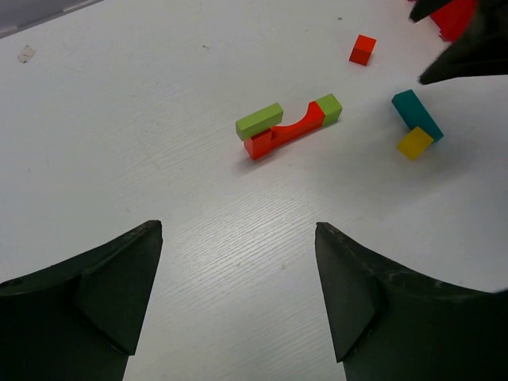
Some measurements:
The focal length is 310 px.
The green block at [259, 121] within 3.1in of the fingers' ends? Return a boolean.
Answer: False
